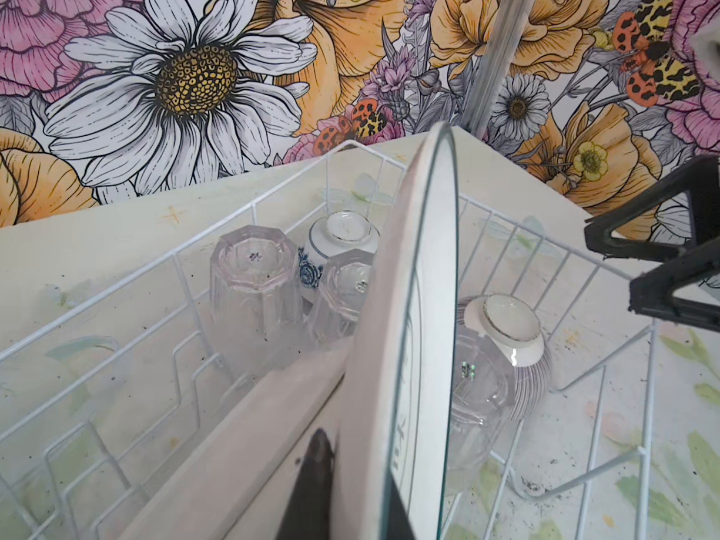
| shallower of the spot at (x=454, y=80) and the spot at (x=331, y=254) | the spot at (x=331, y=254) |
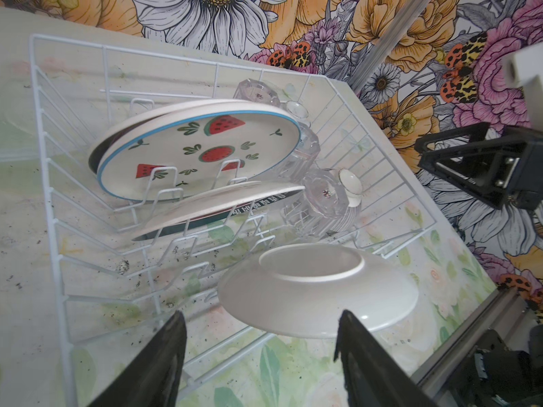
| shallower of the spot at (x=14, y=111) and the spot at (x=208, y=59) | the spot at (x=14, y=111) |
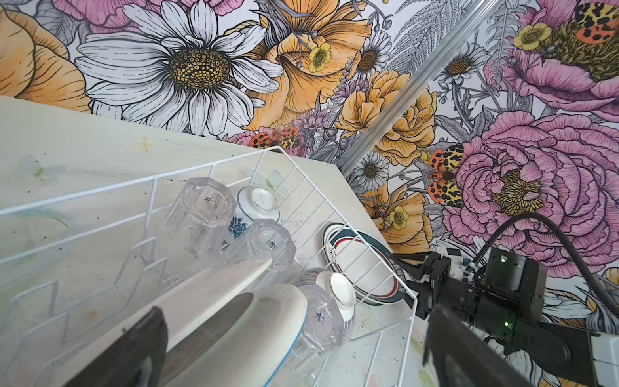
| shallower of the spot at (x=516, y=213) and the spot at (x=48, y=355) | the spot at (x=48, y=355) |
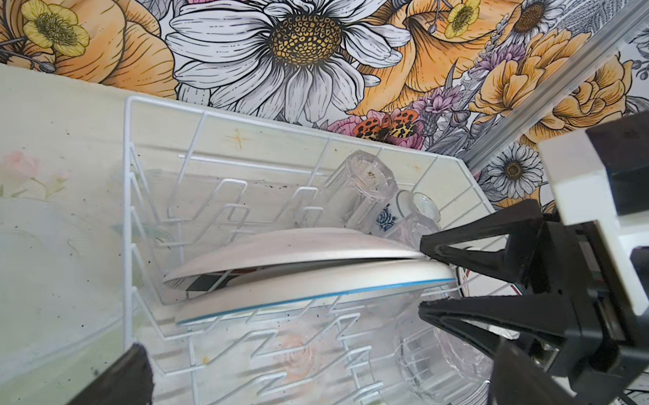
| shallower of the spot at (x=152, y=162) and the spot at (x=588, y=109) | the spot at (x=152, y=162) |
